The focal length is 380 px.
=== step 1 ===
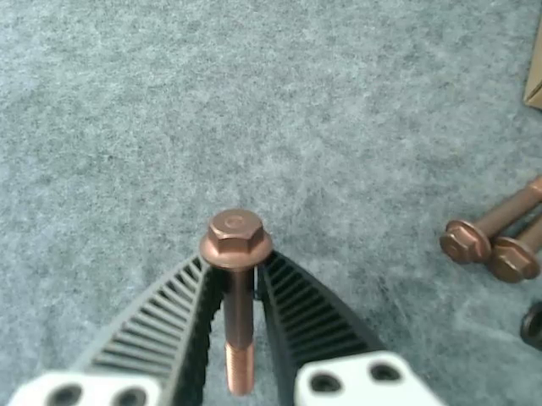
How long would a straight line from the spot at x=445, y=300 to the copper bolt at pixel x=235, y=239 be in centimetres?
9.4 centimetres
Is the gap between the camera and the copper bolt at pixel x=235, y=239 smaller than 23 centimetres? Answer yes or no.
Yes
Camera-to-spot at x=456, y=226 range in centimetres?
15.2 centimetres
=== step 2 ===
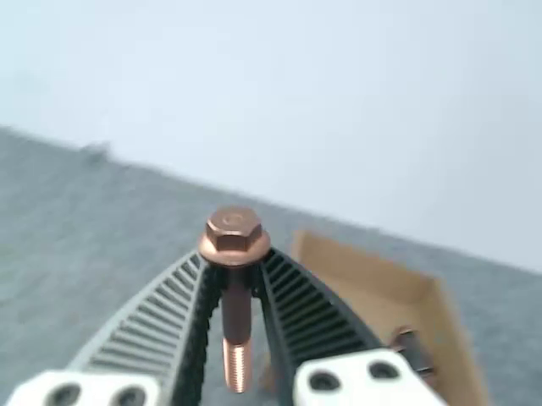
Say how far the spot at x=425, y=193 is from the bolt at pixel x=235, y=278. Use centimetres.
43.4 centimetres
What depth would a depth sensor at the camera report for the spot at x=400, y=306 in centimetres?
37.9 centimetres
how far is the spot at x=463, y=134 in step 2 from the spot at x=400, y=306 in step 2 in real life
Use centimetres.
22.2 centimetres
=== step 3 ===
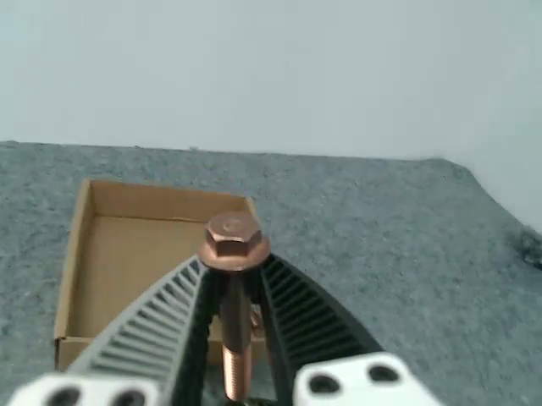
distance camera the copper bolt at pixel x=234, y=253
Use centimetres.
10.9 centimetres
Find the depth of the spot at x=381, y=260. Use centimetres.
42.9 centimetres
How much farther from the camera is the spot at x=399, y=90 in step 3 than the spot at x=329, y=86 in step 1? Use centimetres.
38.1 centimetres
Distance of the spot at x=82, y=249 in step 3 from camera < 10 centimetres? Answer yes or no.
No
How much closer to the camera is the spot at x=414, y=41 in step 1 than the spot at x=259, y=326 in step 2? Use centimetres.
9.0 centimetres
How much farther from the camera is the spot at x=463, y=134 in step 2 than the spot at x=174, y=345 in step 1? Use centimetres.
37.0 centimetres
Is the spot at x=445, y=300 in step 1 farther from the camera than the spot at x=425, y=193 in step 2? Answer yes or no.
No
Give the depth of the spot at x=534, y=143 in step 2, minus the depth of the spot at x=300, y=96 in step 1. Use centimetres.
26.3 centimetres
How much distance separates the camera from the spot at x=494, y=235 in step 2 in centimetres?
52.2 centimetres
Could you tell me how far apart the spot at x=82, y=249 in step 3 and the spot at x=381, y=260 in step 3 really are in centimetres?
30.2 centimetres
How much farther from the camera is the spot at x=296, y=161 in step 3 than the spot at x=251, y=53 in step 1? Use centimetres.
34.1 centimetres
